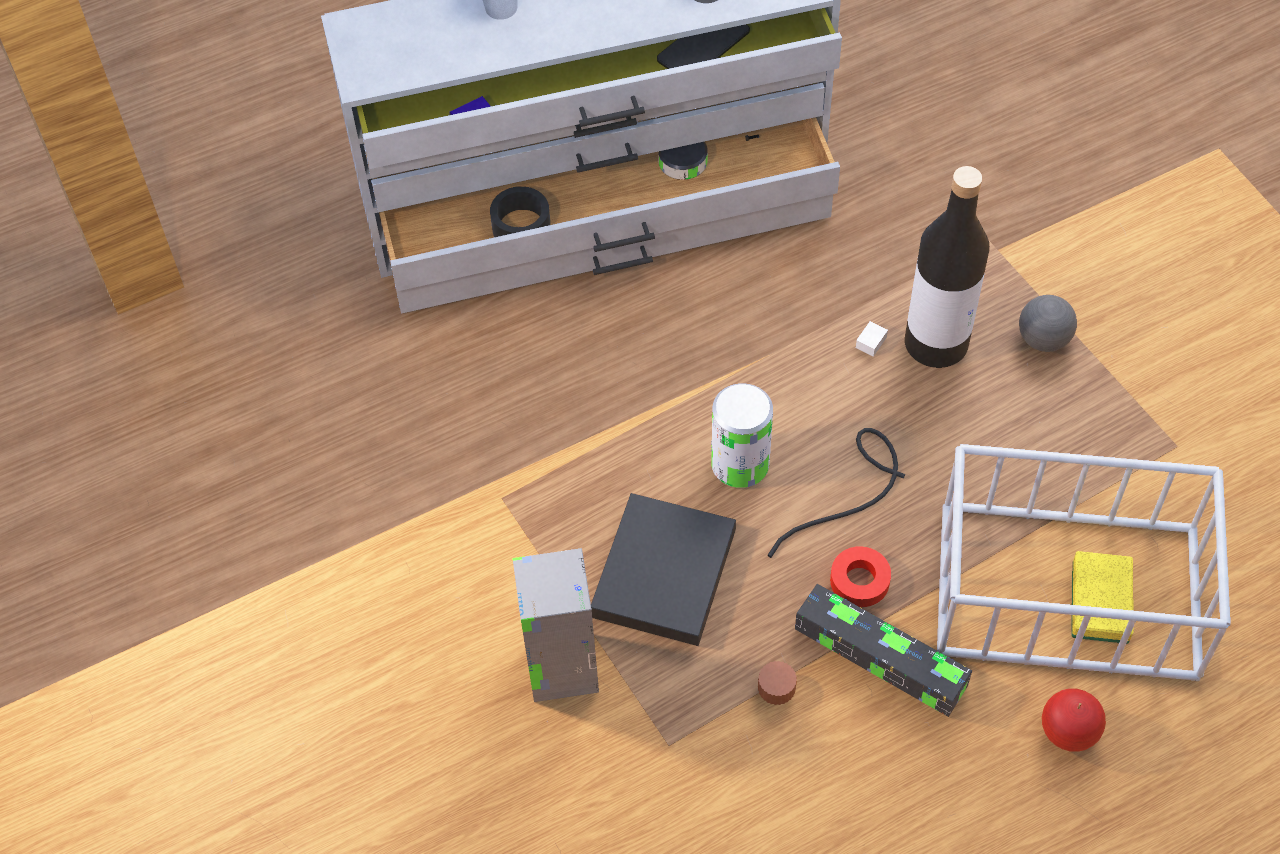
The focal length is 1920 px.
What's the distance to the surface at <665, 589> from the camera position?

around 208cm

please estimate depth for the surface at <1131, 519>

around 213cm

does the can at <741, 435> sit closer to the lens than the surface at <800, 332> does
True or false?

true

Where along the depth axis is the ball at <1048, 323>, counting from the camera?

around 222cm

